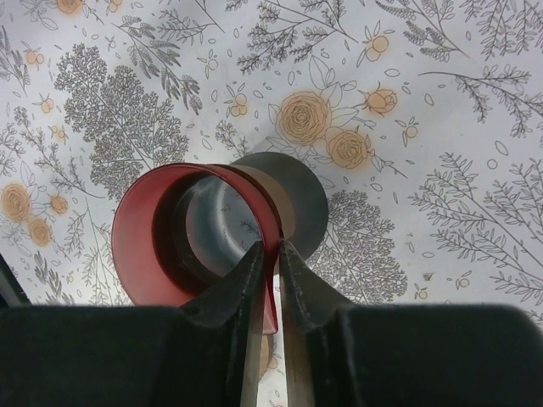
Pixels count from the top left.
The vector from the surface at (232, 220) to the surface at (379, 117) has a length of 12.8 centimetres.
The surface at (432, 228) and the surface at (522, 103) sit about 9.6 centimetres from each other.
From the viewpoint of this photo, the surface at (522, 103) is 20.8 centimetres away.
The surface at (329, 231) lies at roughly 25.0 centimetres from the camera.
Relative to the camera, the surface at (403, 252) sits at a depth of 23.7 centimetres.
From the viewpoint of this photo, the surface at (361, 184) is 24.0 centimetres away.
